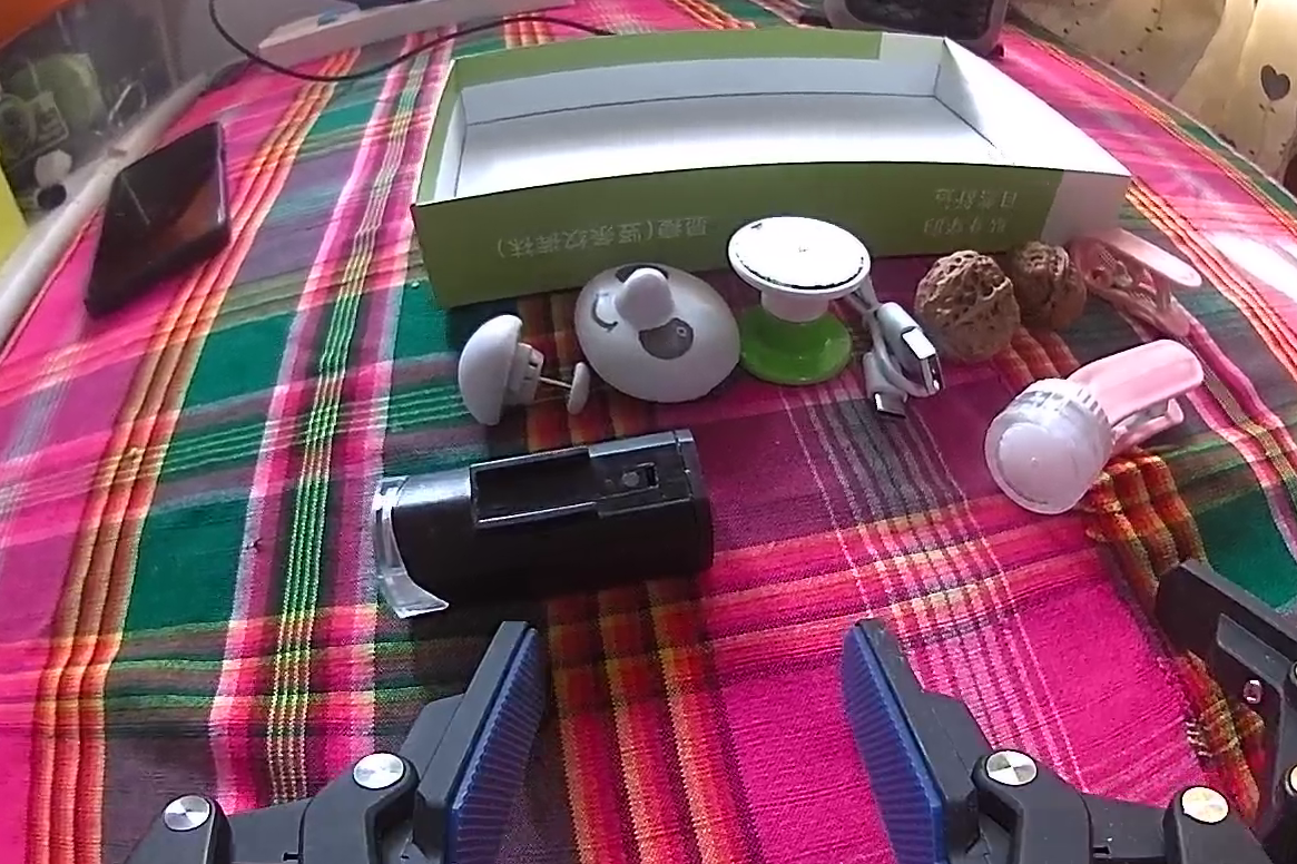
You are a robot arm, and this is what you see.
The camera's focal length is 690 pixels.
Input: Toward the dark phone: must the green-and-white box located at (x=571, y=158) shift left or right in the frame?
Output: left
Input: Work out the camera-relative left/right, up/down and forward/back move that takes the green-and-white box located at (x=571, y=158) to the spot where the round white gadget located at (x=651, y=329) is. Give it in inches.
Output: right 1.5 inches, then down 3.5 inches, then back 3.7 inches
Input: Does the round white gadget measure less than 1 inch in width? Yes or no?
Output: no
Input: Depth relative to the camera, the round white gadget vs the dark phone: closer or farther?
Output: closer
